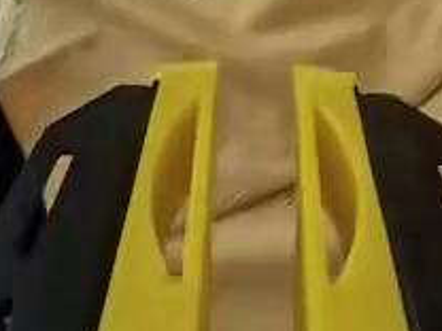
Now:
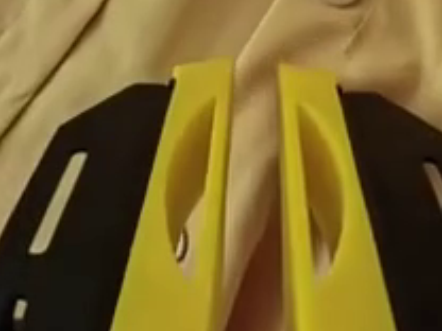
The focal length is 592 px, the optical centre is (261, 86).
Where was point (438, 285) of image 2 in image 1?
on the gripper
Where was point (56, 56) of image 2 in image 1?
out of view
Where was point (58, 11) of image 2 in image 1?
out of view
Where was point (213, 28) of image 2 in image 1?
out of view
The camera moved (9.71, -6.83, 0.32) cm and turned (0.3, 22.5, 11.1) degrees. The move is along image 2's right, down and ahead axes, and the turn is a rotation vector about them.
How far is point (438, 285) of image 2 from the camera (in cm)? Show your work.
In image 1: it moves with the camera, so can't triangulate
Depth by eye ≈ 7.5 cm
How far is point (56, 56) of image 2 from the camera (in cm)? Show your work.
In image 1: out of view, so can't triangulate
Depth by eye ≈ 19.9 cm
